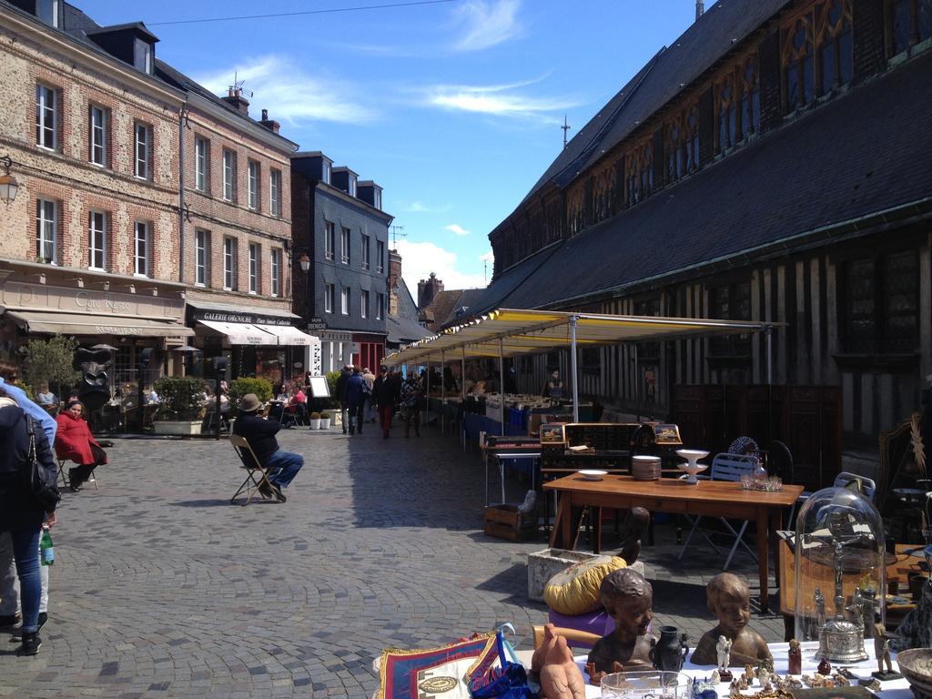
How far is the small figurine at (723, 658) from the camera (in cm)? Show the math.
Endpoints: (723, 635), (724, 681)
Physical span ≈ 15.2 cm
Apparent span = √((724 − 723)² + (681 − 635)²) = 46 px
Focal length ≈ 820 px
Depth = focal length × physical span ÷ apparent span = 820 × 15.2 ÷ 46 = 271.0 cm
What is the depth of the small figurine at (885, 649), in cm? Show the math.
Endpoints: (879, 622), (885, 676)
Physical span ≈ 17.5 cm
Apparent span = √((885 − 879)² + (676 − 622)²) = 54 px
Depth = focal length × physical span ÷ apparent span = 820 × 17.5 ÷ 54 = 265.7 cm
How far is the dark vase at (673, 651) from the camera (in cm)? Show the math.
Endpoints: (670, 625), (670, 671)
Physical span ≈ 15.8 cm
Apparent span = 671 − 625 = 46 px
Depth = focal length × physical span ÷ apparent span = 820 × 15.8 ÷ 46 = 281.7 cm
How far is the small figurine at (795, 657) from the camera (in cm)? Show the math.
Endpoints: (794, 639), (795, 675)
Physical span ≈ 11.9 cm
Apparent span = √((795 − 794)² + (675 − 639)²) = 36 px
Depth = focal length × physical span ÷ apparent span = 820 × 11.9 ÷ 36 = 271.1 cm
